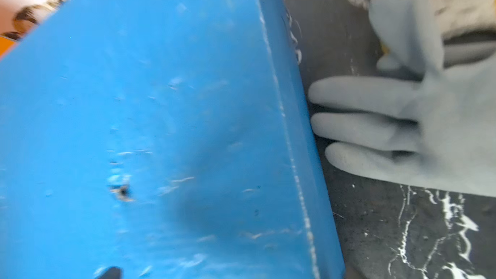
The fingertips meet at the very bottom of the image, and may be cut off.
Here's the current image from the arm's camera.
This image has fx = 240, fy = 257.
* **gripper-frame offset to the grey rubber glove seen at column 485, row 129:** right 14.1 centimetres, up 3.2 centimetres and forward 6.3 centimetres
